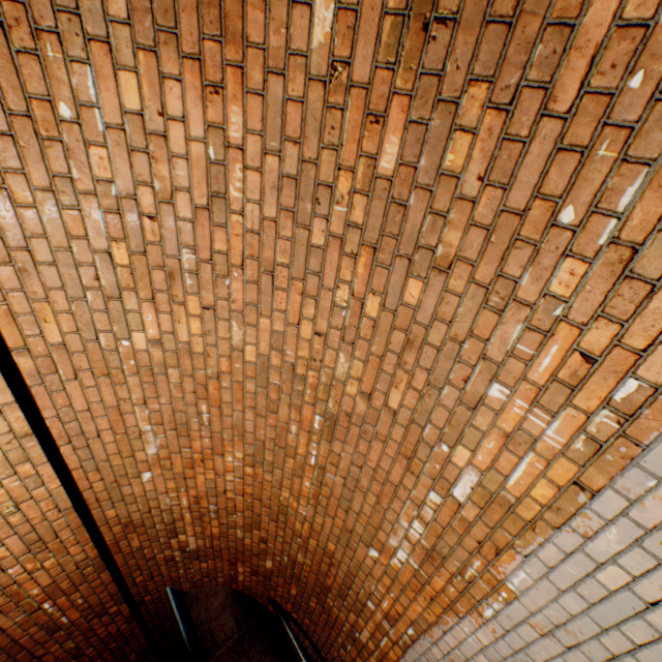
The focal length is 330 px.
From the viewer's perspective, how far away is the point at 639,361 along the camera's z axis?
3.78 ft

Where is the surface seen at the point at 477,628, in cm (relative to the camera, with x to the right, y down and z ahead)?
(95, 194, 215)

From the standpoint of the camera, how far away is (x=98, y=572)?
3.39 meters

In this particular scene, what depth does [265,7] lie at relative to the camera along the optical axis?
1.31 m

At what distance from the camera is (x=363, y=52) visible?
1302 mm

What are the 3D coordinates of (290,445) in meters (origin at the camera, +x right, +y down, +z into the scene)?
(-0.34, 0.94, 2.73)

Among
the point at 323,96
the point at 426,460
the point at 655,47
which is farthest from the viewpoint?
the point at 426,460

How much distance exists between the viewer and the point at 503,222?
4.30 feet

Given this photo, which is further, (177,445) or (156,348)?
(177,445)

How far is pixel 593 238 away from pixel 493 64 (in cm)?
69

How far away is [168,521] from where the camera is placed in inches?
140

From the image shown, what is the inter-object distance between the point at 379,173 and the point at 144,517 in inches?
153

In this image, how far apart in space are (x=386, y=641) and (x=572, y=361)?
3.39 m

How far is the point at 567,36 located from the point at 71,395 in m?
3.18

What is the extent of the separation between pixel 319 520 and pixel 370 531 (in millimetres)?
630

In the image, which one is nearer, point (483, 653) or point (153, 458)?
point (483, 653)

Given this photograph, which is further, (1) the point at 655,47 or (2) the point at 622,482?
(2) the point at 622,482

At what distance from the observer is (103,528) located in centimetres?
325

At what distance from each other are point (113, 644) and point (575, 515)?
584cm

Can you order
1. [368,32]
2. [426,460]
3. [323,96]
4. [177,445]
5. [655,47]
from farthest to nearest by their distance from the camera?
[177,445] → [426,460] → [323,96] → [368,32] → [655,47]

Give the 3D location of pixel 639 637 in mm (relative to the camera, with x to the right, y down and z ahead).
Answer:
(1320, 1311, 1415)

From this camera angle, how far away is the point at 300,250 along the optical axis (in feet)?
5.97

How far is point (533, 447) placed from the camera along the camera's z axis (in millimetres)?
1521
